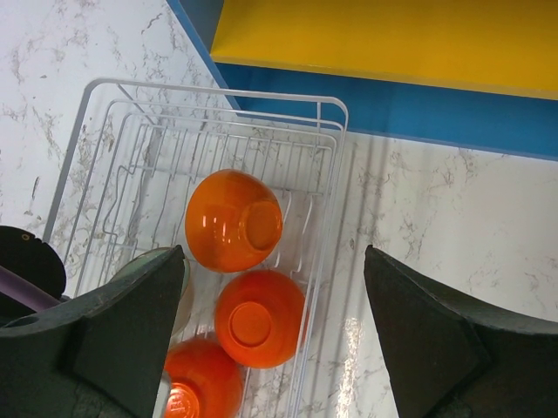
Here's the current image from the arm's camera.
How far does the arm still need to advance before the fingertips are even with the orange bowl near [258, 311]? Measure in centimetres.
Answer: Roughly 6.6 cm.
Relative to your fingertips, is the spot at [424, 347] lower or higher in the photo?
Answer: Lower.
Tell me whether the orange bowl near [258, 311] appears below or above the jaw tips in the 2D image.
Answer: Below.
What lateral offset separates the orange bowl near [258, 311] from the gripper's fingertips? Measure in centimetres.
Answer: Left: 1.7 cm.
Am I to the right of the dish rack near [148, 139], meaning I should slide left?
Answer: Yes.
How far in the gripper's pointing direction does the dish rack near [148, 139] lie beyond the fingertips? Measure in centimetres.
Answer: Roughly 32.4 cm.
